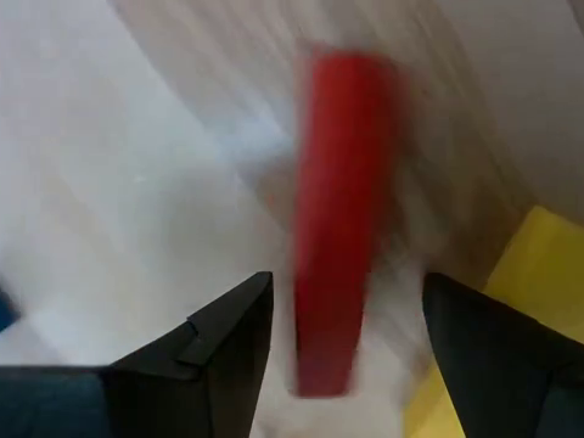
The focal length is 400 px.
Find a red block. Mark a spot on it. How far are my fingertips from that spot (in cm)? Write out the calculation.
Where the fingertips would meet: pixel (352, 291), depth ≈ 11.0 cm
Red block: pixel (352, 119), depth ≈ 8.6 cm
Ahead = object depth - fingertip depth = 8.6 - 11.0 = -2.4 cm
Right of the fingertips ≈ -0.2 cm
Down from the fingertips ≈ -4.2 cm
Distance = sqrt(ahead^2 + right^2 + down^2) = sqrt((-2.4)^2 + (-0.2)^2 + (-4.2)^2) = 4.8 cm
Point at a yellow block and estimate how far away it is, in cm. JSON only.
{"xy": [568, 278], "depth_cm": 8.5}
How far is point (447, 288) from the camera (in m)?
0.095
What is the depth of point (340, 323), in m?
0.100
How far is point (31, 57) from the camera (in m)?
0.102
